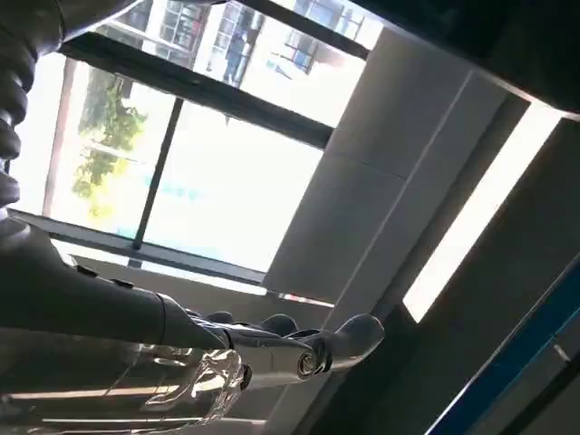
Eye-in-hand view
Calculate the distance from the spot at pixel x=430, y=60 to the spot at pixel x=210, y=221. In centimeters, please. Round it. 193 centimeters
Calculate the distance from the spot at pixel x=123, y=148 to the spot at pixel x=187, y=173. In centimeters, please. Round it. 46 centimeters
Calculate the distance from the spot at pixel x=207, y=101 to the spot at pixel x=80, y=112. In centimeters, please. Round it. 83 centimeters
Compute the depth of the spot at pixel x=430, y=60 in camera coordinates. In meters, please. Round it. 2.56 meters
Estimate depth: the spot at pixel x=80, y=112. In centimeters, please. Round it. 254 centimeters
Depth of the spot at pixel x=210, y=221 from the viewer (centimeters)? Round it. 306 centimeters
